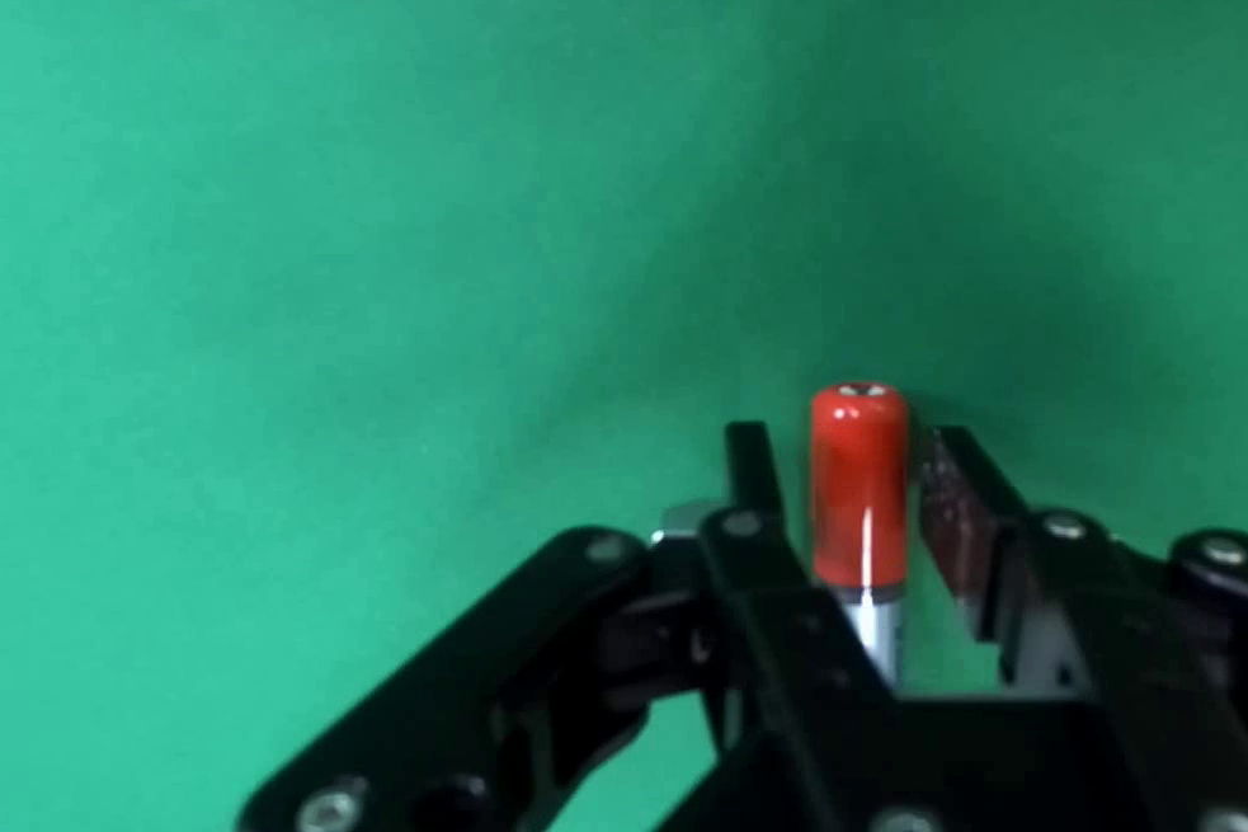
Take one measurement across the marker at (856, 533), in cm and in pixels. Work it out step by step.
True size: about 1.7 cm
Edges: (812, 533), (906, 535)
Size in the image = sqrt((906 - 812)^2 + (535 - 533)^2) = 94 px
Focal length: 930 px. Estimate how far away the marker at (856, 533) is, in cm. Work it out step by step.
Distance from the camera = focal length * true size / size in the image = 930 * 1.7 / 94 = 16.8 cm
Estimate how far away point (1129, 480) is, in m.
0.183
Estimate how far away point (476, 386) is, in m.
0.188
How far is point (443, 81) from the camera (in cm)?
17.4
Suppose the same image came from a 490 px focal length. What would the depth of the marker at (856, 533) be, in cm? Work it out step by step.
Distance from the camera = focal length * true size / size in the image = 490 * 1.7 / 94 = 8.9 cm
